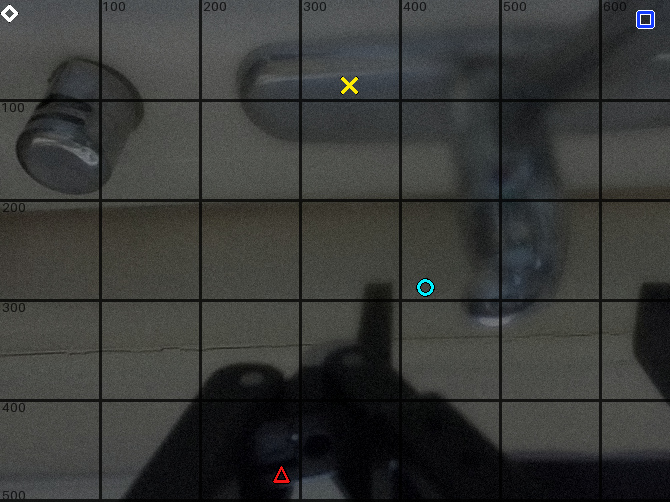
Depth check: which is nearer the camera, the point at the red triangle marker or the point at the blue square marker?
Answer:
the point at the red triangle marker
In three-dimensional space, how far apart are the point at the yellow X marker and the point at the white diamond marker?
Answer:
16.1 cm
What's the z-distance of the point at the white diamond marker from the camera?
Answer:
30.9 cm
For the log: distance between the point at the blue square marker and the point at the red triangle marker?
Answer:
16.3 cm
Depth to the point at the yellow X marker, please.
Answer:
31.0 cm
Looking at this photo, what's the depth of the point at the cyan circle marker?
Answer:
35.3 cm
